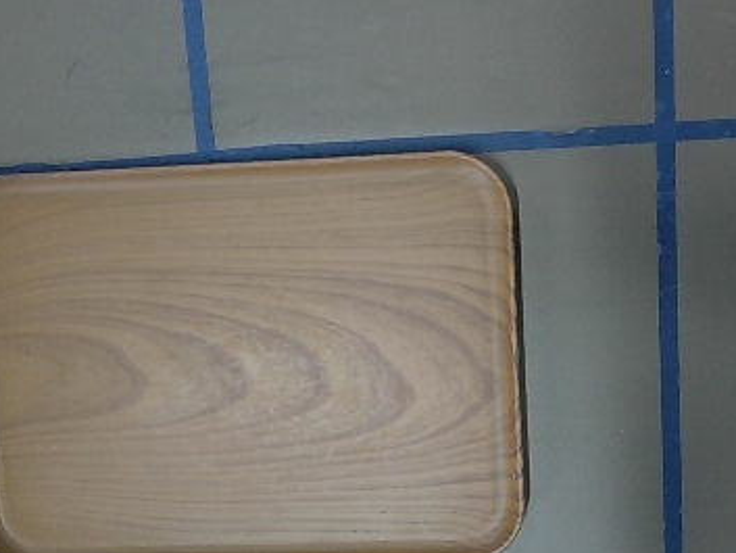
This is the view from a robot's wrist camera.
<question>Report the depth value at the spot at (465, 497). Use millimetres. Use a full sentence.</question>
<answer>Relative to the camera, the spot at (465, 497) sits at a depth of 526 millimetres.</answer>
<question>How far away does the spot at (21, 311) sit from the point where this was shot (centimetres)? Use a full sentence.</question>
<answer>The spot at (21, 311) appears at a camera distance of 55.0 centimetres.</answer>
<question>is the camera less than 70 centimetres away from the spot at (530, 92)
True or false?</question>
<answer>True.</answer>
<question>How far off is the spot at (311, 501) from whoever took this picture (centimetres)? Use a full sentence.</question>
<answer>From the viewpoint of this photo, the spot at (311, 501) is 53.9 centimetres away.</answer>
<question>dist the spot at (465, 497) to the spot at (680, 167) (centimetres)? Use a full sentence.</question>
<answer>The straight-line distance between the spot at (465, 497) and the spot at (680, 167) is 21.1 centimetres.</answer>
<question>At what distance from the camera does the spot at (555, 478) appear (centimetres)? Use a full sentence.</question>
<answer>The range from the camera to the spot at (555, 478) is 52.1 centimetres.</answer>
